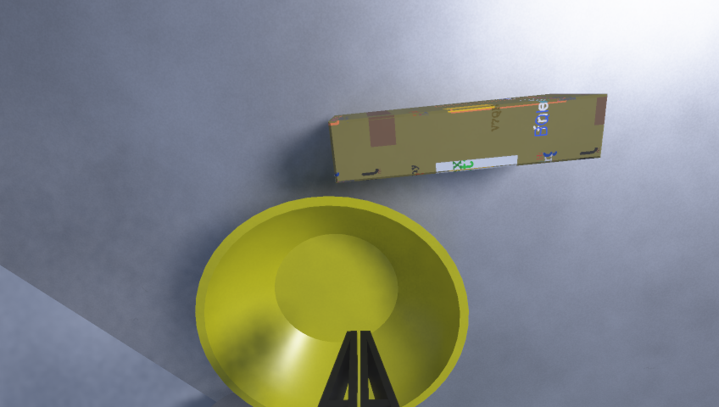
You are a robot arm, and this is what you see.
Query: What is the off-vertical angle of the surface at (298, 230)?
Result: 44°
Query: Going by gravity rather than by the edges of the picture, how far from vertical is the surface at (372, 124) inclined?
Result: 88°
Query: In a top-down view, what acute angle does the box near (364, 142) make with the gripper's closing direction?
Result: 5°
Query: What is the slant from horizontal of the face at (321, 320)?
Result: 0°
